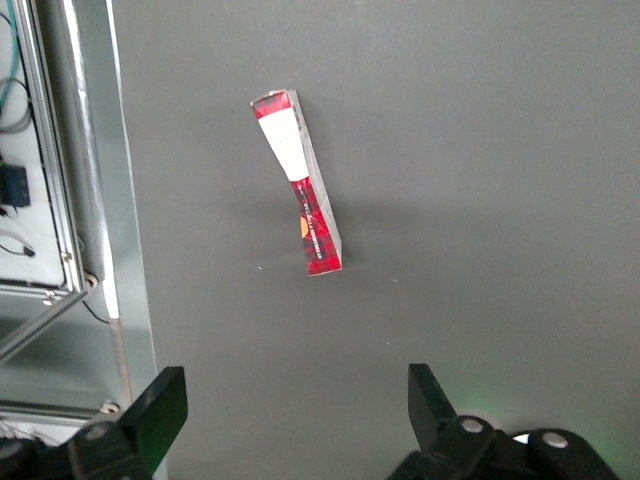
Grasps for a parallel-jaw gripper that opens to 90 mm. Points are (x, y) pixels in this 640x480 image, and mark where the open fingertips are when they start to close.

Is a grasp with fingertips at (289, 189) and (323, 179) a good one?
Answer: Yes

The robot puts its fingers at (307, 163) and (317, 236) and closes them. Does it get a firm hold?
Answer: No

